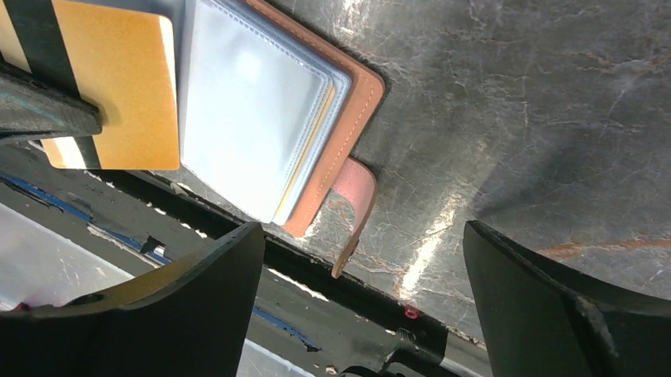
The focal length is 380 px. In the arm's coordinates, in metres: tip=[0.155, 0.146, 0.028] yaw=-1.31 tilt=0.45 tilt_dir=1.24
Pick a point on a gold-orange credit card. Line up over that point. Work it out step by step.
Gold-orange credit card: pixel (93, 49)
Where the gripper would land: (383, 196)
Error right in the image ≈ -0.104 m
Error up in the image ≈ 0.062 m
Image right, in the arm's axes = (cos(yaw), sin(yaw)) = (cos(-1.31), sin(-1.31)) = (0.258, -0.966)
Image up, in the arm's axes = (-sin(yaw), cos(yaw)) = (0.966, 0.258)
Move = error right · image right + error up · image up = -0.104 · (0.258, -0.966) + 0.062 · (0.966, 0.258) = (0.033, 0.116) m
Target = tip + move = (0.155, 0.146) + (0.033, 0.116) = (0.188, 0.262) m
Length of the move = √(0.033² + 0.116²) = 0.121 m
Already lined up (within 0.02 m)? 0.121 ≥ 0.02, so no
